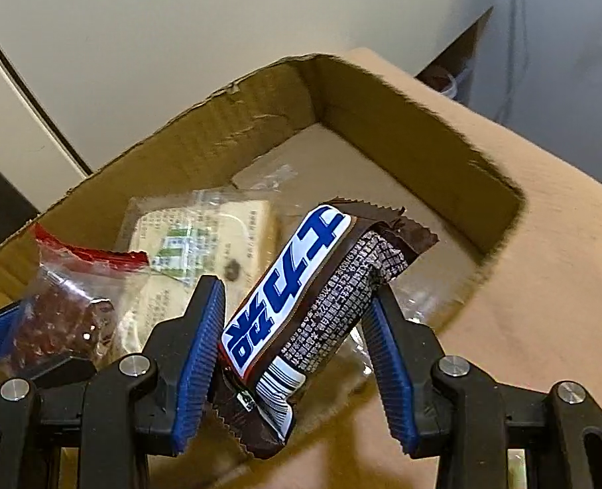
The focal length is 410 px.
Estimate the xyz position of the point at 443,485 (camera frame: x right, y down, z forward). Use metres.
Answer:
(0.023, 0.040, 0.056)

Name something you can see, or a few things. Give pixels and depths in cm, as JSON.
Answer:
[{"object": "bar", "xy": [313, 290], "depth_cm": 10.3}, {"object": "box", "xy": [420, 118], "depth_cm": 19.6}]

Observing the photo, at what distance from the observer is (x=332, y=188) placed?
0.821 ft

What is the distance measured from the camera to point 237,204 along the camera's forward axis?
21.0 cm

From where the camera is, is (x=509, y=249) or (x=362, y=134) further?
(x=362, y=134)

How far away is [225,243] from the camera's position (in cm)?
20.0

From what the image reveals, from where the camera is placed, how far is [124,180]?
0.724ft

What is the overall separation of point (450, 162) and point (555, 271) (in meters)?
0.091

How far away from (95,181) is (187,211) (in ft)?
0.203

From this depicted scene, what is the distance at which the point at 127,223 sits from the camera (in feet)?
0.667

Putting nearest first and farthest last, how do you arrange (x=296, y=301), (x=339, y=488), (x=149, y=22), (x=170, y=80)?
(x=296, y=301) → (x=339, y=488) → (x=149, y=22) → (x=170, y=80)

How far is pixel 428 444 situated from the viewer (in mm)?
67

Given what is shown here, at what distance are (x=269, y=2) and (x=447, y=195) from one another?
0.612 feet

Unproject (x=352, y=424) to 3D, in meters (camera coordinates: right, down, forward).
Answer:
(0.025, 0.089, 0.186)

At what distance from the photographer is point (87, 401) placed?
0.066 m

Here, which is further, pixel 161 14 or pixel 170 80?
pixel 170 80

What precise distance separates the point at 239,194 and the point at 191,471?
150 millimetres

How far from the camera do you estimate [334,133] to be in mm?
269
